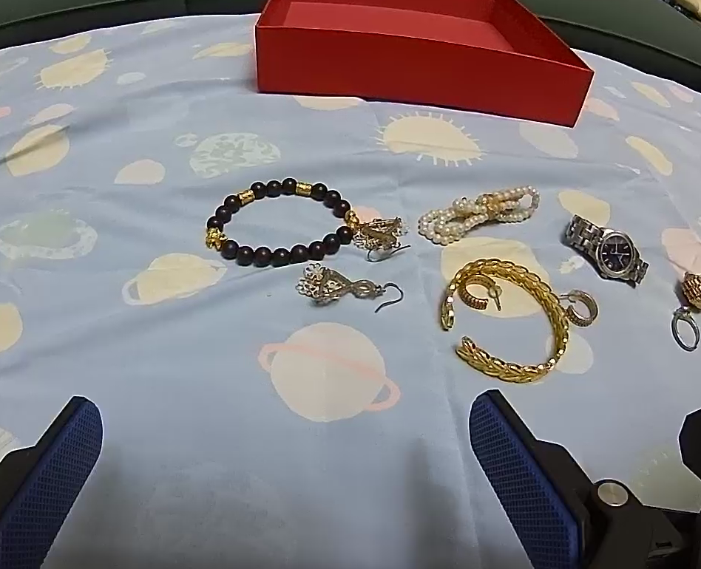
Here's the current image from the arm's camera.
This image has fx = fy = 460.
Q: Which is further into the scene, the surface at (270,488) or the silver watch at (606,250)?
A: The silver watch at (606,250) sits farther back.
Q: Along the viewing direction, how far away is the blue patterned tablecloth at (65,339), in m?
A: About 0.159 meters from the camera.
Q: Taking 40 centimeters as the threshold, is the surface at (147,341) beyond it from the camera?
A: no
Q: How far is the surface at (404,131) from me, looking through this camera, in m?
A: It's 0.274 meters away.
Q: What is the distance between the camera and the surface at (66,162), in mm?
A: Roughly 234 millimeters.
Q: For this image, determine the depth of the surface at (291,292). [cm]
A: Approximately 18.9 centimeters.
